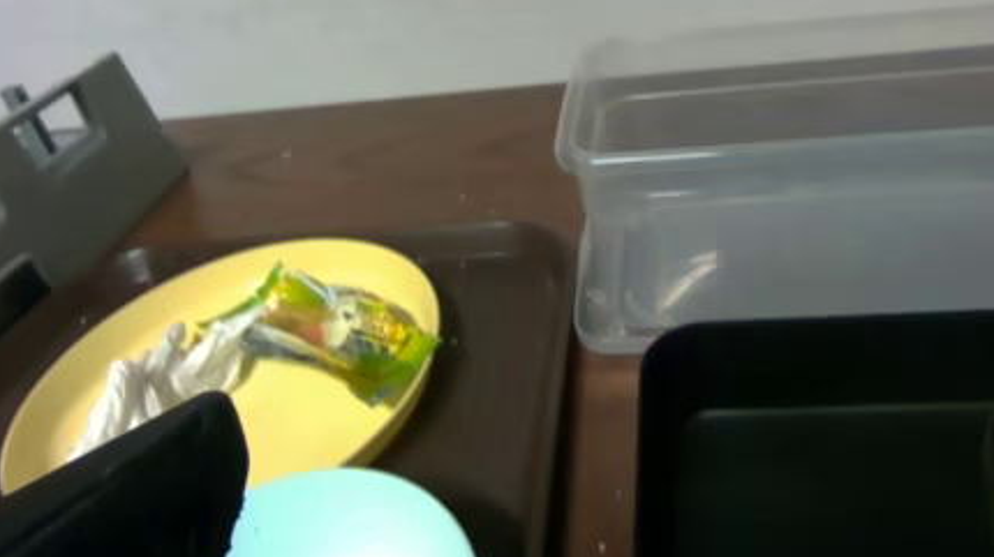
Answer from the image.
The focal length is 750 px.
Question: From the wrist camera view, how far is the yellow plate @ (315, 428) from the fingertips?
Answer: Something like 10.3 inches.

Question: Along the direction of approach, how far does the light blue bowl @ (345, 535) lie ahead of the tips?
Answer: Roughly 4.1 inches.

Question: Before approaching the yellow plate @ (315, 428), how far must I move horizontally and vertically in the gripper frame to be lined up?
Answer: You'd move 4.8 inches to the left and 6.2 inches down.

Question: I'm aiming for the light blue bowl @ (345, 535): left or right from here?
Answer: Left, I think.

